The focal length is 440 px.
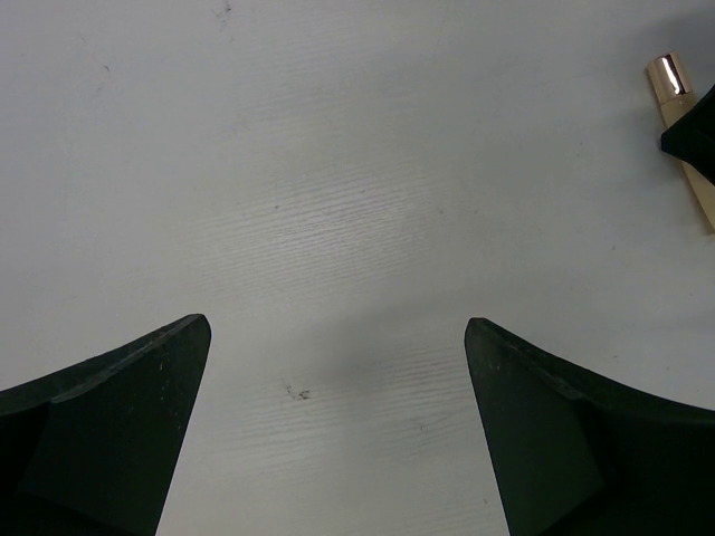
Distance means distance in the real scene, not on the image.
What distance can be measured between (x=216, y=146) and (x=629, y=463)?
29.8 cm

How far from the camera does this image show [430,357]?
29.5 centimetres

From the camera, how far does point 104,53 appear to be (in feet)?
1.002

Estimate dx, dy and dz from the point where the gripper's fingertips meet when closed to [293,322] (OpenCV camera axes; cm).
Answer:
(-3.5, 1.5, 14.9)

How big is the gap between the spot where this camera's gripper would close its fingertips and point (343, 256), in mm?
151

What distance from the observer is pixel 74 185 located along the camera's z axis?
0.305m

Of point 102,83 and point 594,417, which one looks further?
point 102,83

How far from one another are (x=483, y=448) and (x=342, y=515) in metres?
0.106

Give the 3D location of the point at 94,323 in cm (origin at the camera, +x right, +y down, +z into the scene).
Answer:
(-18.1, 3.4, 30.3)

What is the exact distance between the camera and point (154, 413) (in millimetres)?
110

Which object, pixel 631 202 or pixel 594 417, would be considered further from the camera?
pixel 631 202

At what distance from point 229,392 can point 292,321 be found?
0.066 meters

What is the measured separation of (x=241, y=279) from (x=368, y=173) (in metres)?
0.113

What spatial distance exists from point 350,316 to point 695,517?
24.6 cm

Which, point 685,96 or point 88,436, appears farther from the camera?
point 685,96

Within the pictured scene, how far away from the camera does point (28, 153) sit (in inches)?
12.07

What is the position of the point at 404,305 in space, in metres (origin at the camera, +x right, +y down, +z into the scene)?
(0.035, 0.020, 0.296)

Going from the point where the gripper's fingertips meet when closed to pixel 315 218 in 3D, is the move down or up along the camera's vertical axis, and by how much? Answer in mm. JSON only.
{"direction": "up", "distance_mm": 56}

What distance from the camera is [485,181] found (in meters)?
0.294

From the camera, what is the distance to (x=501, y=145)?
294 mm

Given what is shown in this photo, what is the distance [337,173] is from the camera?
0.298 m

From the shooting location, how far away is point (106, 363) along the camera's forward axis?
98 mm

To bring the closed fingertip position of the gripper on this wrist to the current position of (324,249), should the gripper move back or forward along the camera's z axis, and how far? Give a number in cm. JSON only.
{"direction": "forward", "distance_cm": 14.9}

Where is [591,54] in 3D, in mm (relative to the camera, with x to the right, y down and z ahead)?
(162, -150, 292)

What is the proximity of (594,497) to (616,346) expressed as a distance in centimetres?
25.9

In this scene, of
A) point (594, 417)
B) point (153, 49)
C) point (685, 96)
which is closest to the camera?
point (594, 417)

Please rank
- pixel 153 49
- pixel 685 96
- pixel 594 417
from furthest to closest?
pixel 153 49
pixel 685 96
pixel 594 417
